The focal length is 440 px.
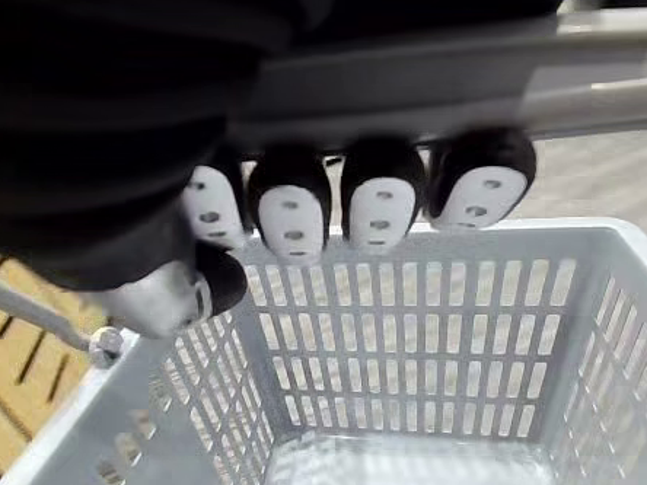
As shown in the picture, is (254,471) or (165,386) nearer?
(165,386)

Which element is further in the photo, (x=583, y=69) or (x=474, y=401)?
(x=474, y=401)

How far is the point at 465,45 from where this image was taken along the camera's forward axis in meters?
0.07

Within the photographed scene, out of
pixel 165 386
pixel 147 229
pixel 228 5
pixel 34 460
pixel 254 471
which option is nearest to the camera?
pixel 228 5

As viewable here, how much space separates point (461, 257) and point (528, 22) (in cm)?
21.0

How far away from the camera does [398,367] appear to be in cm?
32.6

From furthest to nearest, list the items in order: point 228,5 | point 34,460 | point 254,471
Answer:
point 254,471
point 34,460
point 228,5

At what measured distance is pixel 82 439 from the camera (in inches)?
6.51

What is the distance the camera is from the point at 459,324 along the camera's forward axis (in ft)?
0.98

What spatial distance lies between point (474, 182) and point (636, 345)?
6.84 inches

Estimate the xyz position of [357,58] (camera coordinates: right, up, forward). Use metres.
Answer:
(0.005, 0.028, 0.070)

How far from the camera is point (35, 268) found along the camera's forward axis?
70 millimetres

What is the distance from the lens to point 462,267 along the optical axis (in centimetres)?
27.6

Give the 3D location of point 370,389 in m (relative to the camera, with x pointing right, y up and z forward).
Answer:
(0.037, -0.115, 0.340)

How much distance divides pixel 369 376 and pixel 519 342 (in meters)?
0.11

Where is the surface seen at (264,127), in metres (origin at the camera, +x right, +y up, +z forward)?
(-0.011, 0.021, 0.082)

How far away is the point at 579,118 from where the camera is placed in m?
0.08

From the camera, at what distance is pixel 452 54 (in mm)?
69

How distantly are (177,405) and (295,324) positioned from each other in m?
0.11

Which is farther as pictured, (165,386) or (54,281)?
(165,386)

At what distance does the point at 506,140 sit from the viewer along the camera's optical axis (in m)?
0.08

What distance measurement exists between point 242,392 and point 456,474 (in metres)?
0.17

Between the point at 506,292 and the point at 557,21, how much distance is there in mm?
235
